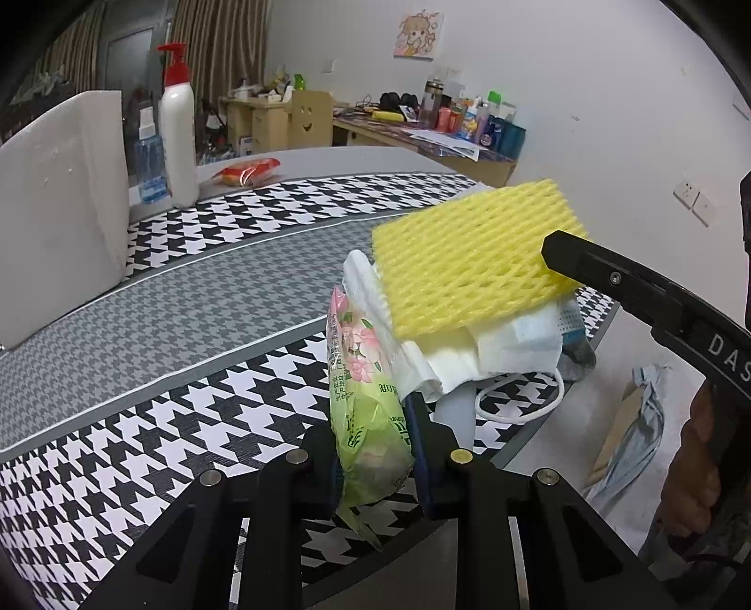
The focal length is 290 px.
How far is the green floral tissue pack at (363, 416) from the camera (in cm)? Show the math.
True size ≈ 2.4 cm
Edge pixels: (330, 419), (403, 414)
Size in pixels = √((403 - 330)² + (419 - 414)²) = 73 px
Depth = focal length · true size / size in pixels = 290 · 2.4 / 73 = 9.5 cm
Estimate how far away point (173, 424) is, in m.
0.11
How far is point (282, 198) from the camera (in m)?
0.29
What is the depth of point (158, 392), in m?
0.12
